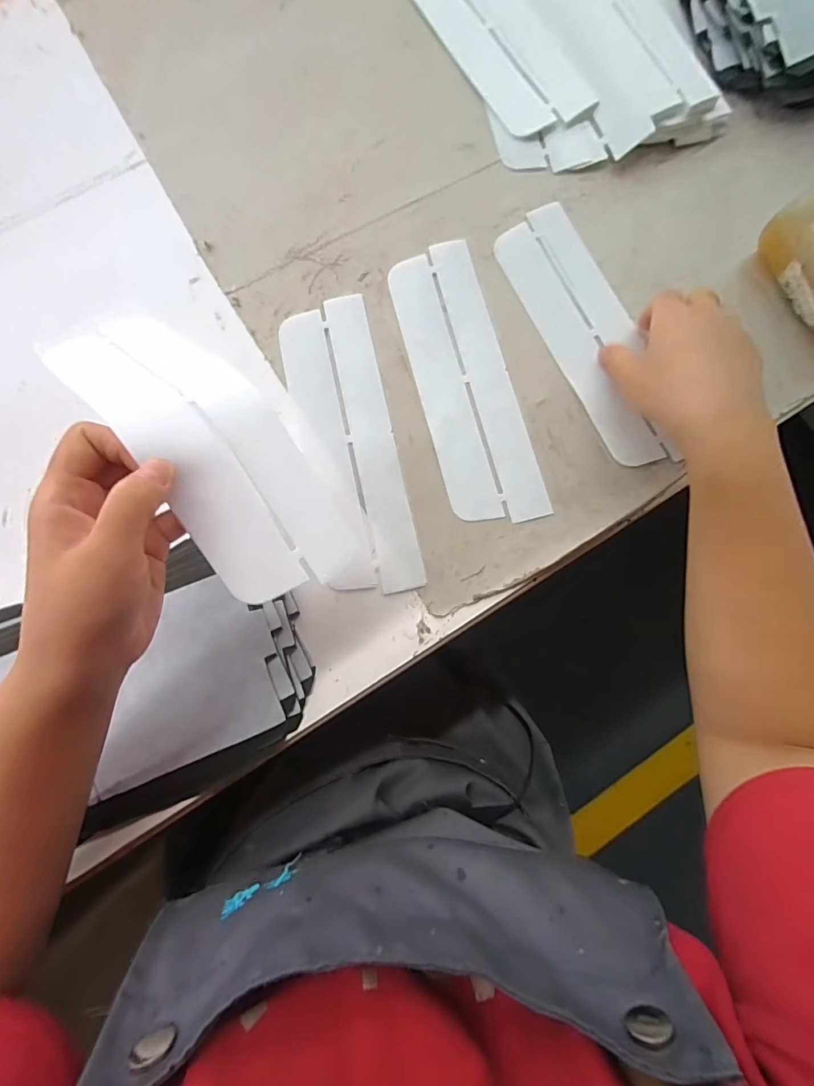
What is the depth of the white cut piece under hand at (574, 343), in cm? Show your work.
Edges: (529, 211), (675, 459)
Real size ≈ 22.0 cm
Apparent size = √((675 − 529)² + (459 − 211)²) = 288 px
Focal length ≈ 450 px
Distance = focal length × real size / apparent size = 450 × 22.0 / 288 = 34.4 cm
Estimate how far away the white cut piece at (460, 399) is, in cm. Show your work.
Edges: (431, 246), (519, 522)
Real size ≈ 21.8 cm
Apparent size = √((519 − 431)² + (522 − 246)²) = 290 px
Distance = focal length × real size / apparent size = 450 × 21.8 / 290 = 33.8 cm
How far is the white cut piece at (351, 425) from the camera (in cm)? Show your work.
Edges: (325, 301), (392, 594)
Real size ≈ 21.9 cm
Apparent size = √((392 − 325)² + (594 − 301)²) = 301 px
Distance = focal length × real size / apparent size = 450 × 21.9 / 301 = 32.7 cm
